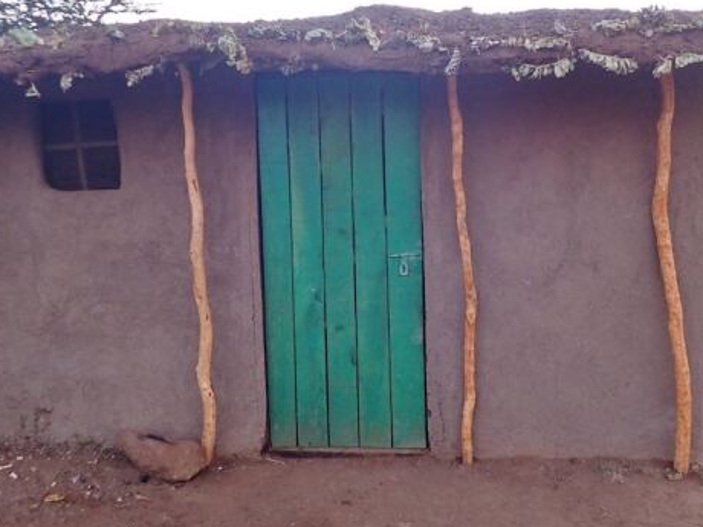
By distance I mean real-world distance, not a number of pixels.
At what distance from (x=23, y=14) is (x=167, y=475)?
470 cm

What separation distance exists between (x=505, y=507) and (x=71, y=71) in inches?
130

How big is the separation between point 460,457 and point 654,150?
2.15 m

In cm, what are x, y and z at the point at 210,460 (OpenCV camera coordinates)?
(-86, 119, 429)

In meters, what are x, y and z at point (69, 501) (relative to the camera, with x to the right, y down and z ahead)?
(-1.57, 1.33, 3.97)

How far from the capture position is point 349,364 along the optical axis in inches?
172

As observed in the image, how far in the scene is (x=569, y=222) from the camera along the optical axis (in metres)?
4.10

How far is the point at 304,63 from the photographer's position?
3.65m

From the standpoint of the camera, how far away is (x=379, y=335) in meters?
4.33

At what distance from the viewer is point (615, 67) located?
11.3 ft

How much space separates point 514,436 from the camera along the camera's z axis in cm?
424

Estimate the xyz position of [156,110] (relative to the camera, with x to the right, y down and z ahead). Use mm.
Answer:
(-1165, -915, 4205)

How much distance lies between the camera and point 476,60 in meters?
3.57

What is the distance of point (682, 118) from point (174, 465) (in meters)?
3.54

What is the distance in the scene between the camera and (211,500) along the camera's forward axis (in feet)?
12.9

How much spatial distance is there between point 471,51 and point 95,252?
2569 mm

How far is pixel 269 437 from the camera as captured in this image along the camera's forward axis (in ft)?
14.6

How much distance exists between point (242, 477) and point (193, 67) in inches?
95.0
